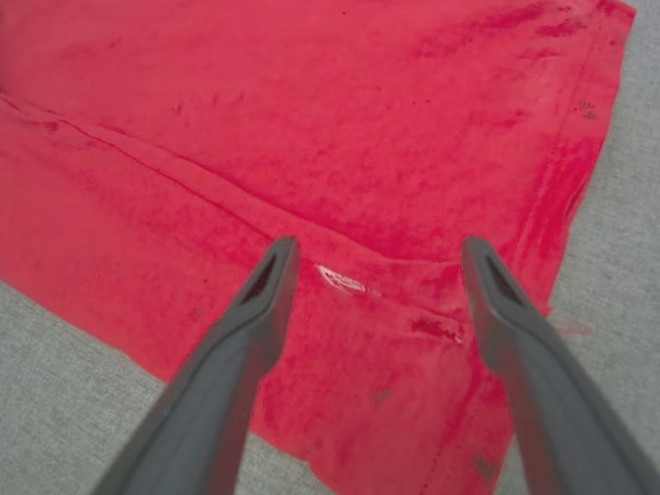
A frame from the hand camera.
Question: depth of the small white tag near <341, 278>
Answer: The camera is separated from the small white tag near <341, 278> by 6.2 inches.

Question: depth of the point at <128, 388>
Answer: The camera is separated from the point at <128, 388> by 6.5 inches.

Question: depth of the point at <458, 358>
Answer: The camera is separated from the point at <458, 358> by 5.7 inches.

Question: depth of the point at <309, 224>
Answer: The camera is separated from the point at <309, 224> by 6.6 inches.

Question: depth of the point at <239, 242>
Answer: The camera is separated from the point at <239, 242> by 6.7 inches.

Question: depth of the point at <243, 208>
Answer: The camera is separated from the point at <243, 208> by 6.9 inches.

